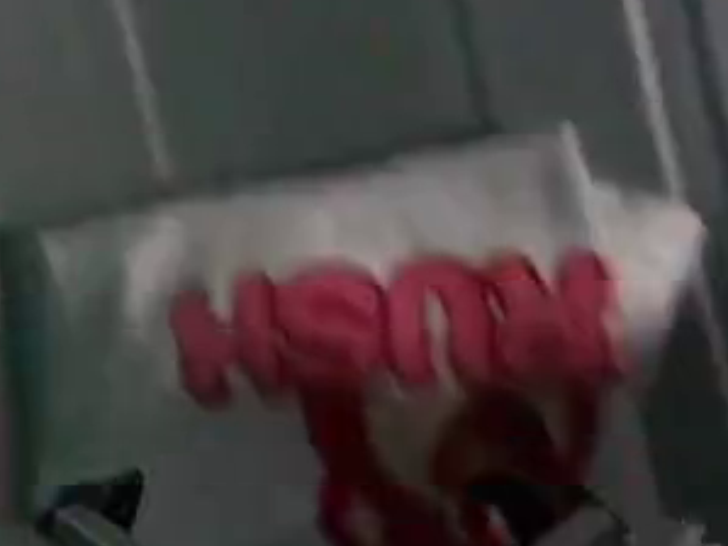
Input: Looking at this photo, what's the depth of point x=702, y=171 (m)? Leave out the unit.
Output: 0.226
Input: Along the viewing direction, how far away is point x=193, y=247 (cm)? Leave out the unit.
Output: 18.6
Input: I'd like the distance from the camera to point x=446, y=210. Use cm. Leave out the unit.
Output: 19.8
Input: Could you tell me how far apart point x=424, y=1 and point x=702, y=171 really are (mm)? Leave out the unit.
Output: 88
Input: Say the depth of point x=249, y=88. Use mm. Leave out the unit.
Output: 196
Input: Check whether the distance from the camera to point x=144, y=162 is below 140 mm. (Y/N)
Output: N
